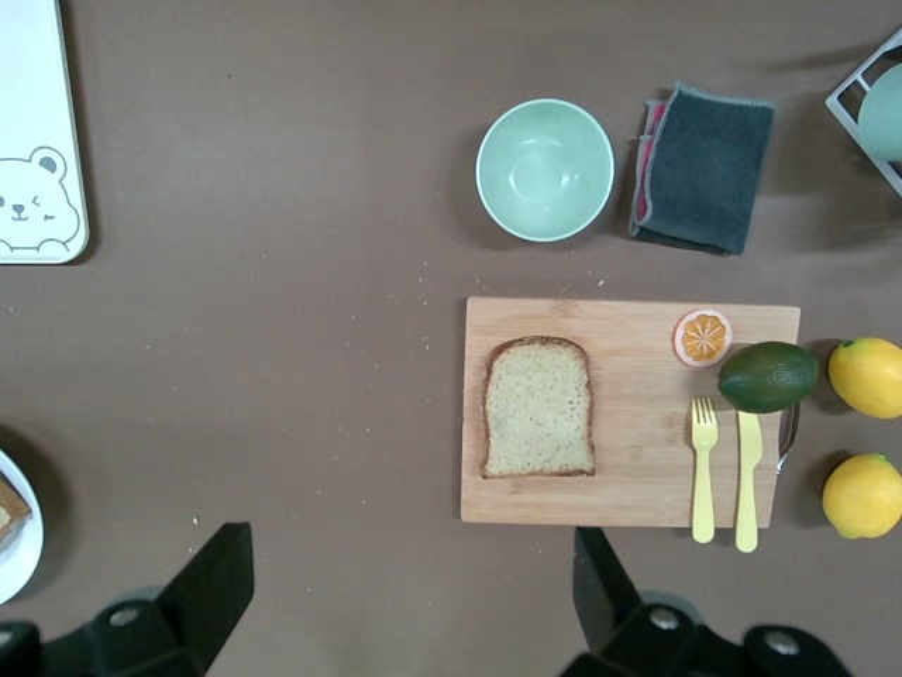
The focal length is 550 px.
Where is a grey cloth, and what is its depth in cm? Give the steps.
Position in the image: (699, 169)
Edges: (639, 157), (757, 181)
Size in the image = √((757 − 639)² + (181 − 157)²) = 120 px
Physical size ≈ 11.6 cm
Depth = focal length × physical size ÷ size in the image = 550 × 11.6 ÷ 120 = 53.2 cm
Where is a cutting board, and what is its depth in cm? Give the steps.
Position in the image: (640, 487)
Edges: (627, 524), (632, 302)
Size in the image = √((632 − 627)² + (524 − 302)²) = 222 px
Physical size ≈ 23.6 cm
Depth = focal length × physical size ÷ size in the image = 550 × 23.6 ÷ 222 = 58.5 cm
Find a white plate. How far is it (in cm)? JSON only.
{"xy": [30, 535], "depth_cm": 56.8}
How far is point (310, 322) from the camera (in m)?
0.553
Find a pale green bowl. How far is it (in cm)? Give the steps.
Position in the image: (546, 155)
Edges: (545, 99), (545, 240)
Size in the image = 240 − 99 = 141 px
Physical size ≈ 11.9 cm
Depth = focal length × physical size ÷ size in the image = 550 × 11.9 ÷ 141 = 46.4 cm
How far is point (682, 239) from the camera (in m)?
0.504
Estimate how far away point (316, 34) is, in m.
0.505
